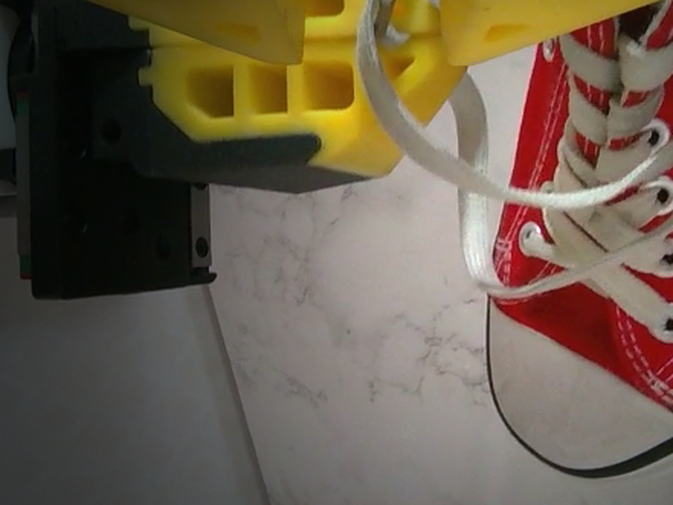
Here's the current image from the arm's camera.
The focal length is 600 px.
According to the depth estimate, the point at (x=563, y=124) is 5.8 in from the camera.
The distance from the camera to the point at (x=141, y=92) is 4.9 in.
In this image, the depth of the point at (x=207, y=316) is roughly 26.0 in.
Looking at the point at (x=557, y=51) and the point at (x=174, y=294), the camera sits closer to the point at (x=557, y=51).
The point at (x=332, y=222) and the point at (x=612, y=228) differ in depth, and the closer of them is the point at (x=612, y=228).
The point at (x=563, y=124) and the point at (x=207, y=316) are 22.0 in apart.
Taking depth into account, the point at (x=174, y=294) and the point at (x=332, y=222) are 13.6 in apart.
